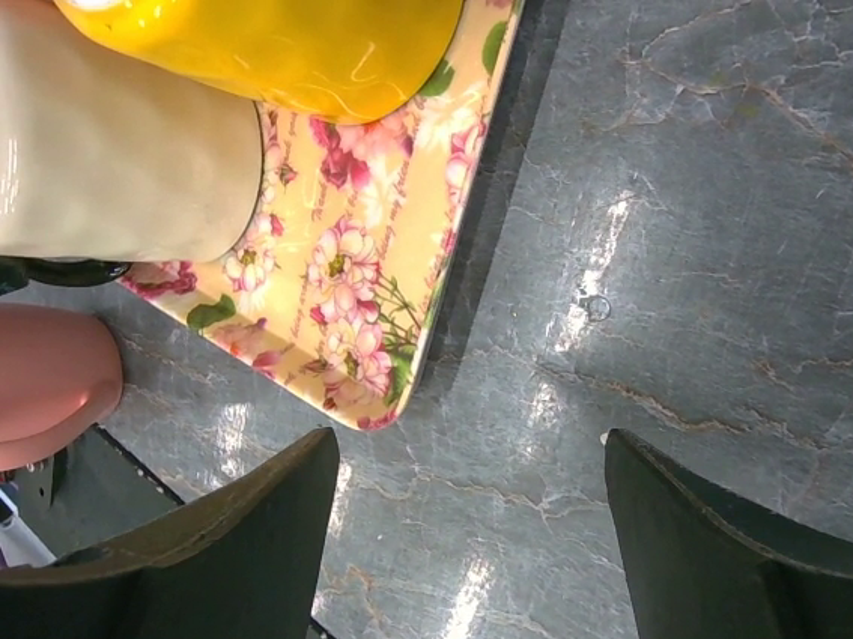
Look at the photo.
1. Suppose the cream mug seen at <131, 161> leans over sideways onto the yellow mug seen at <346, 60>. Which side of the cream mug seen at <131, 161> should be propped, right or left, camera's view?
right
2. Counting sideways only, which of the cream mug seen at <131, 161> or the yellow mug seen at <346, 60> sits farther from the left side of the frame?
the yellow mug
